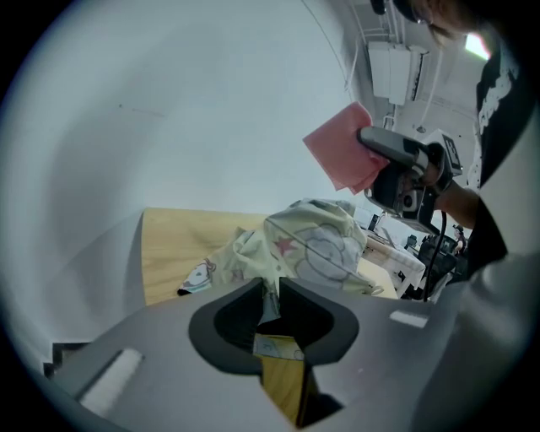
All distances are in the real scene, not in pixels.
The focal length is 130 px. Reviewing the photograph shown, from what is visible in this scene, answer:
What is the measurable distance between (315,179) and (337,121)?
0.879m

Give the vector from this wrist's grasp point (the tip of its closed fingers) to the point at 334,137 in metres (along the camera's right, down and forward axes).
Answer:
(0.077, -0.158, 0.034)

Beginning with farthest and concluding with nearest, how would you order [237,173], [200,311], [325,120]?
[325,120], [237,173], [200,311]

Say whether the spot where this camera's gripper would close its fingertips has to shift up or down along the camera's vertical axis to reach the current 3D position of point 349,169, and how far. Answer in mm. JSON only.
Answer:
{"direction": "up", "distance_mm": 114}

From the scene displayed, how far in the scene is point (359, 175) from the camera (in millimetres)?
144

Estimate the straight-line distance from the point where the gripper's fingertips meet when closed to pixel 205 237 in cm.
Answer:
21.9

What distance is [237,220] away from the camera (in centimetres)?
44.2

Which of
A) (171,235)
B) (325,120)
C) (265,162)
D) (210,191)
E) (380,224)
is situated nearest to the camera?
(171,235)

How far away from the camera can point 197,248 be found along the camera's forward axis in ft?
0.709

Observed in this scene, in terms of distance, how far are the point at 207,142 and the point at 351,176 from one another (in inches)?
15.76

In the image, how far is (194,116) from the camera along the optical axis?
0.277 m

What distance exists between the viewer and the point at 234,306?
0.210 ft

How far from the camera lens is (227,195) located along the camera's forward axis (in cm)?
47.0

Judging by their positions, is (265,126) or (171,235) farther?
(265,126)

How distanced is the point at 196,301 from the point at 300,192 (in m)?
0.875

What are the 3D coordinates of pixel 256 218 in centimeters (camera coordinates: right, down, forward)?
(-6.3, 1.5, 55.5)

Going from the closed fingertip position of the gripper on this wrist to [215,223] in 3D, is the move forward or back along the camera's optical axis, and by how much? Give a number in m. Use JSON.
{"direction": "forward", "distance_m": 0.247}

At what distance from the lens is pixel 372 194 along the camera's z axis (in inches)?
6.62

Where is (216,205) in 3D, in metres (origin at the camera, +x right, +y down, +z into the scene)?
(-0.206, -0.035, 0.453)

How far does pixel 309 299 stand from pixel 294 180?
75.8cm

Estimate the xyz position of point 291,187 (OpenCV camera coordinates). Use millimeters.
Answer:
(125, -167, 766)

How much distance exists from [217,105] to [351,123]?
39.2cm

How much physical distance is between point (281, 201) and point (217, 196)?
1.296 feet

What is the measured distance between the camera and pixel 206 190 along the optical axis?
401 mm

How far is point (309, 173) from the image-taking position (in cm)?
86.0

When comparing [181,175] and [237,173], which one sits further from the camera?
[237,173]

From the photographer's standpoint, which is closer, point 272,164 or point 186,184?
point 186,184
